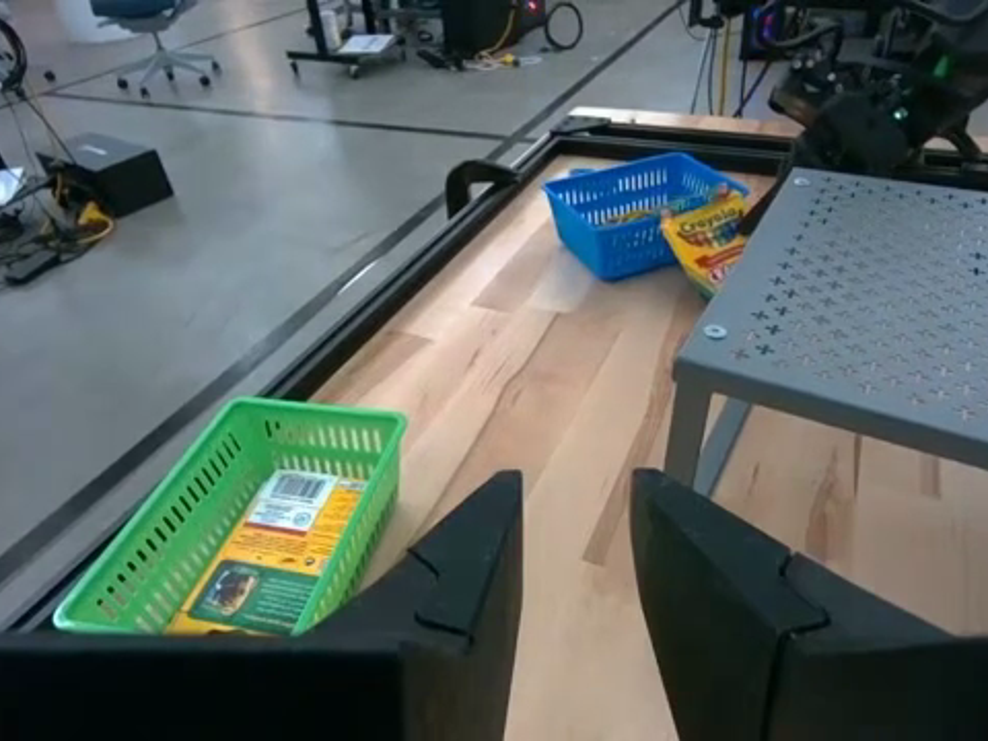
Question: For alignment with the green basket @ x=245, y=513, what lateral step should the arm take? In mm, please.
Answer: 163 millimeters left or so.

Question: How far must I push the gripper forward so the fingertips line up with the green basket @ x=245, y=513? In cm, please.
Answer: That'd be 22.6 centimeters.

